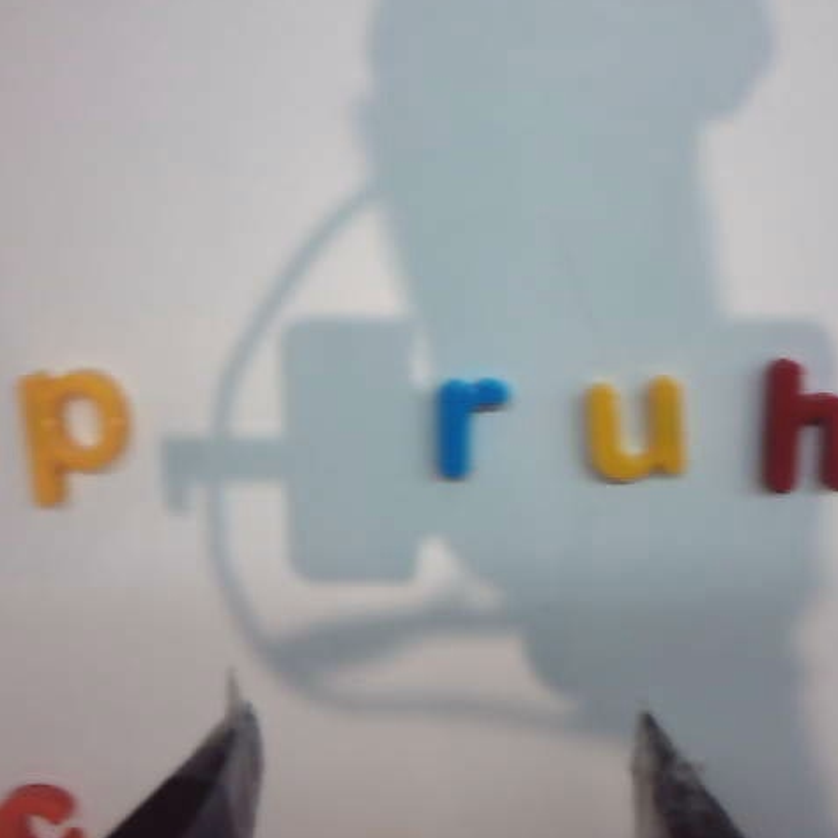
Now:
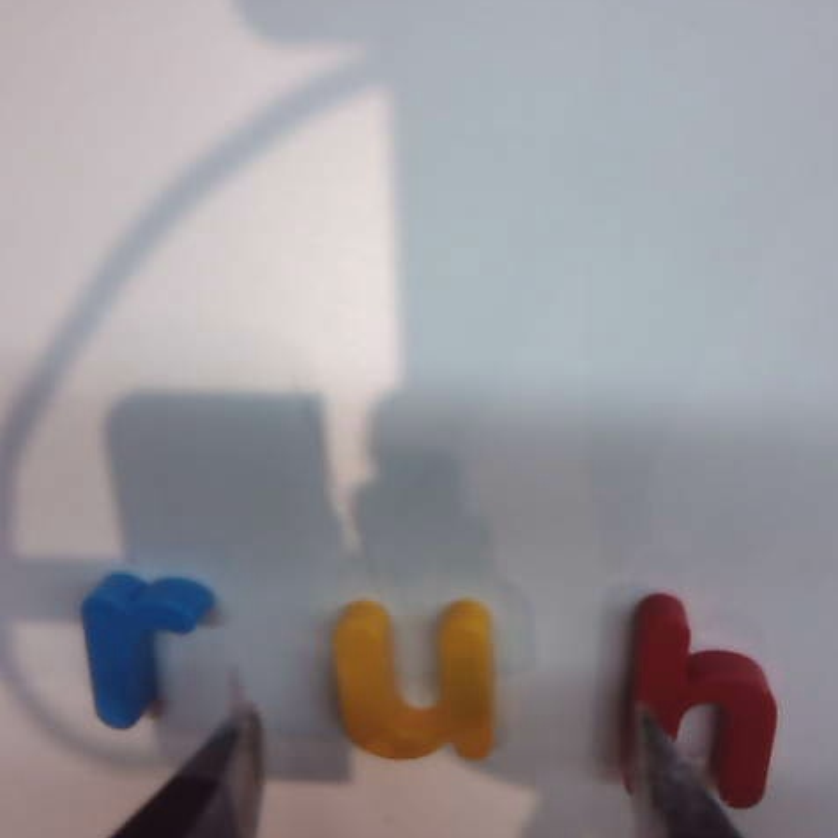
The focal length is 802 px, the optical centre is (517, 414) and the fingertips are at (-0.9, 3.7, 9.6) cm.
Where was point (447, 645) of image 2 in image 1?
[654, 400]
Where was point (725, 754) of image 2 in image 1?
[827, 456]
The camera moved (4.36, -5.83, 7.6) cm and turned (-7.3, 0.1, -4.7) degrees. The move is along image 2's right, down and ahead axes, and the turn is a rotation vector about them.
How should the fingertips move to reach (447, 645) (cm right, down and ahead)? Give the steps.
In image 1: (654, 400)
Lens distortion: small
With the camera's turn undone = (654, 400) rotated by (7.3, -0.1, 4.7) degrees = (659, 309)
Parallax in y = 309 − 645 = -336 px
Pixels from centre = 309 − 414 = -105 px
Depth = (focal length × move down − pixels from centre × move ahead) ÷ parallax = (802 × (-5.83) − (-105) × 7.6) ÷ (-336) = (-4675.66 − (-798)) ÷ (-336) = -3877.66 ÷ (-336) = 11.5 cm
Right of the camera = (x − centre x) × depth ÷ focal length = (447 − 517) × 11.5 ÷ 802 = -1.0 cm
Down from the camera = (y − centre y) × depth ÷ focal length = (645 − 414) × 11.5 ÷ 802 = 3.3 cm
From the fingertips = (right, down, depth) − fingertips = (-1.0, 3.3, 11.5) − (-0.9, 3.7, 9.6) = (-0.1, -0.4, 1.9) cm
If I closed now, would that point be between the fingertips? no
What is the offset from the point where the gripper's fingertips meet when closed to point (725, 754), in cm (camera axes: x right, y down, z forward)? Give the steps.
In image 1: (827, 456)
Lens distortion: small
With the camera's turn undone = (827, 456) rotated by (7.3, -0.1, 4.7) degrees = (825, 379)
Parallax in y = 379 − 754 = -375 px
Pixels from centre = 379 − 414 = -35 px
Depth = (focal length × move down − pixels from centre × move ahead) ÷ parallax = (802 × (-5.83) − (-35) × 7.6) ÷ (-375) = (-4675.66 − (-266)) ÷ (-375) = -4409.66 ÷ (-375) = 11.8 cm
Right of the camera = (x − centre x) × depth ÷ focal length = (725 − 517) × 11.8 ÷ 802 = 3.1 cm
Down from the camera = (y − centre y) × depth ÷ focal length = (754 − 414) × 11.8 ÷ 802 = 5.0 cm
From the fingertips = (right, down, depth) − fingertips = (3.1, 5.0, 11.8) − (-0.9, 3.7, 9.6) = (4.0, 1.3, 2.2) cm
If I closed now, would that point be between the fingertips? no
